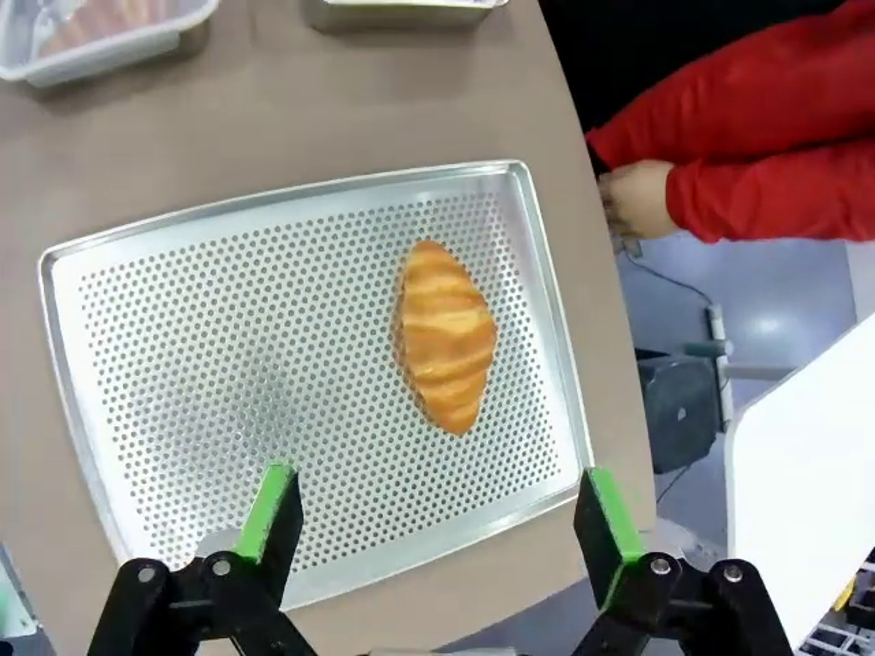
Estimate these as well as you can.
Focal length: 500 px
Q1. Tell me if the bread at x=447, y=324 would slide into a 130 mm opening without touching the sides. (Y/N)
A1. Y.

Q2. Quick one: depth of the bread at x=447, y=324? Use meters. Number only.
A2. 0.341

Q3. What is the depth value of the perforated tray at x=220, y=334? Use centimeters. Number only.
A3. 33.1

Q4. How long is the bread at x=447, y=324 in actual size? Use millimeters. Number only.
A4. 131

